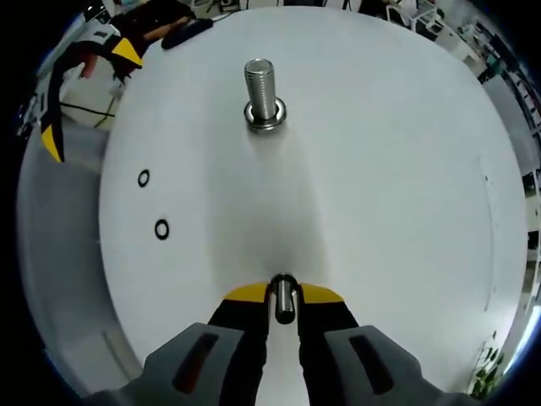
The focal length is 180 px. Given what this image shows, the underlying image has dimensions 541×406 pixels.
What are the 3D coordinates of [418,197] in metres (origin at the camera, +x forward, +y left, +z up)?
(0.137, -0.139, 0.009)

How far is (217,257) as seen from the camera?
0.134 meters

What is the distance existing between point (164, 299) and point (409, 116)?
33.2cm

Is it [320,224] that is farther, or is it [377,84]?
[377,84]

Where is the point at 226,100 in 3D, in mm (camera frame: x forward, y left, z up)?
(157, 51, 110)

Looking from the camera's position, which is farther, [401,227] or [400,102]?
[400,102]

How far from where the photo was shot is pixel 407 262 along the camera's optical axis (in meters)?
0.128

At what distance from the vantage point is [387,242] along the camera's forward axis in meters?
0.132

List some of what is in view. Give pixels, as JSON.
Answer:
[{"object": "small bolt", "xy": [285, 303]}]

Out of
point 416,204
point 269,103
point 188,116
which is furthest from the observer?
point 188,116

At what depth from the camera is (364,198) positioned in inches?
5.44

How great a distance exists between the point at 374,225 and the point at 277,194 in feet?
0.278

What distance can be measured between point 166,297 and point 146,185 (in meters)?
0.111

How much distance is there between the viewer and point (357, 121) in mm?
150

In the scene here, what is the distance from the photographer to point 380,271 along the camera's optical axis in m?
0.128

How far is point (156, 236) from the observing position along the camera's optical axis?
0.453ft

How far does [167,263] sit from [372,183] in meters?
0.194

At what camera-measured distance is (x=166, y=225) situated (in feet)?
0.458
